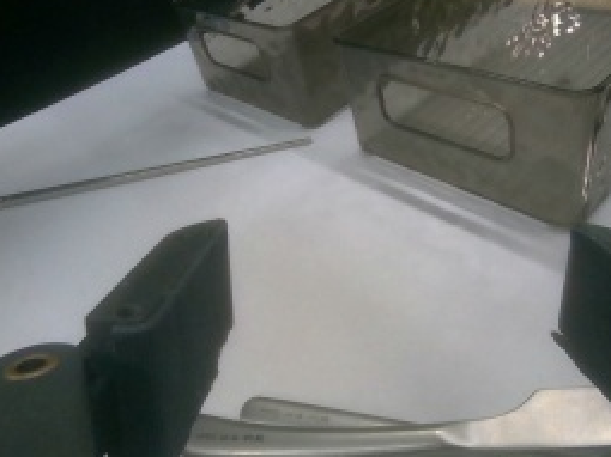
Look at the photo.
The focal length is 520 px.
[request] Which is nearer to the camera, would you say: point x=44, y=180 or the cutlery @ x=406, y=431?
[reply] cutlery @ x=406, y=431
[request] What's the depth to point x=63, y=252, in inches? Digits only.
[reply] 13.3
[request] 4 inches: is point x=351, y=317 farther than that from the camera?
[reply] Yes.
